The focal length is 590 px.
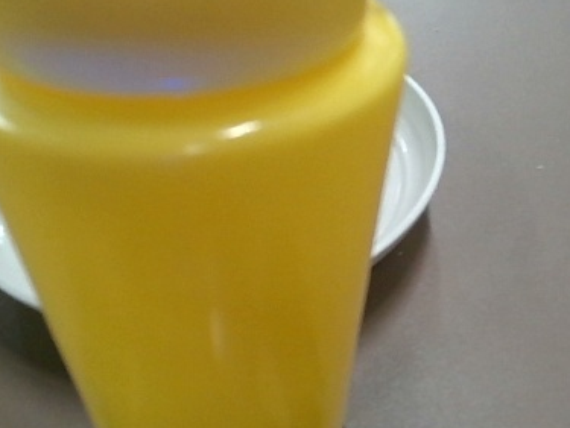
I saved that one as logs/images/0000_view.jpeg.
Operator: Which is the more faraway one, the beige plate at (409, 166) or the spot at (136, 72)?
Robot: The beige plate at (409, 166).
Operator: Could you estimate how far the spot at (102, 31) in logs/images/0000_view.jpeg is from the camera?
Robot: Around 6.2 cm.
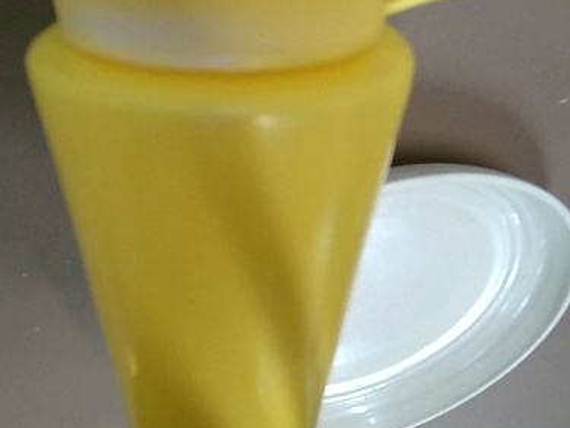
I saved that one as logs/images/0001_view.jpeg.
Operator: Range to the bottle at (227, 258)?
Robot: Around 10.5 cm.
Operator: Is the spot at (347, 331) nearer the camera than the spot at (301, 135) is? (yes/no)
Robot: No.
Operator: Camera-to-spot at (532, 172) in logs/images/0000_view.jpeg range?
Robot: Around 25.6 cm.
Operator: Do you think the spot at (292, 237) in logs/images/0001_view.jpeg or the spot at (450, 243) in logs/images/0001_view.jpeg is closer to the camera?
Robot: The spot at (292, 237) in logs/images/0001_view.jpeg.
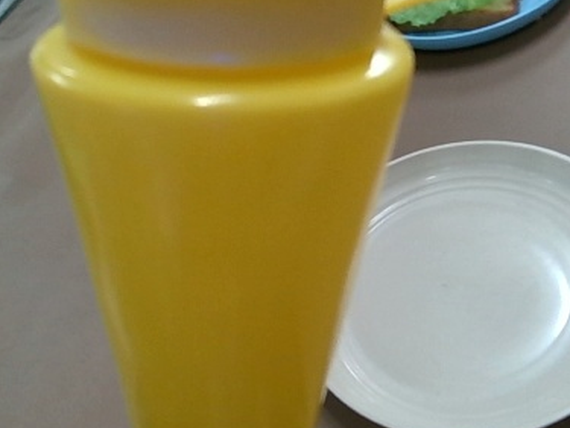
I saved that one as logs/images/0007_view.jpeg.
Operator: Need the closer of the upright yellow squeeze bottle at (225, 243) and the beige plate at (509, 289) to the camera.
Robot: The upright yellow squeeze bottle.
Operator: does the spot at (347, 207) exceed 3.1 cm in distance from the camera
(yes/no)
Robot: Yes.
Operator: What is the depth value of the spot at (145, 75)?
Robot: Around 5.7 cm.
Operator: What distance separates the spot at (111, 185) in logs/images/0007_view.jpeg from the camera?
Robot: Around 6.0 cm.
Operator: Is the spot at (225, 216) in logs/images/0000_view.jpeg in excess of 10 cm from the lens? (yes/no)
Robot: No.
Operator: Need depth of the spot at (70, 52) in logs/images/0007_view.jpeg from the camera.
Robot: Around 6.2 cm.
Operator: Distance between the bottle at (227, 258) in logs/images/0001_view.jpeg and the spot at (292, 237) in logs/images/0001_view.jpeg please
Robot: Around 1.8 cm.
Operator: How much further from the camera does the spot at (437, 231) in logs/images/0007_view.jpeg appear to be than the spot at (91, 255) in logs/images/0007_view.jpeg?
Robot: Around 31.0 cm.
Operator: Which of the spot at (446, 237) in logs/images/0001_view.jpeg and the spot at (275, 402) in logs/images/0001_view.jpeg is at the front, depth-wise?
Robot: The spot at (275, 402) in logs/images/0001_view.jpeg.
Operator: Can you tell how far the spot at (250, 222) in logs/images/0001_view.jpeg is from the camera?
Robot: Around 10.9 cm.
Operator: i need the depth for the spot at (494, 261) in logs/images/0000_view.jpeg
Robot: Around 21.8 cm.
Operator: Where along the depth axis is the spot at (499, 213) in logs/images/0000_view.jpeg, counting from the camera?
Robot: Around 23.8 cm.
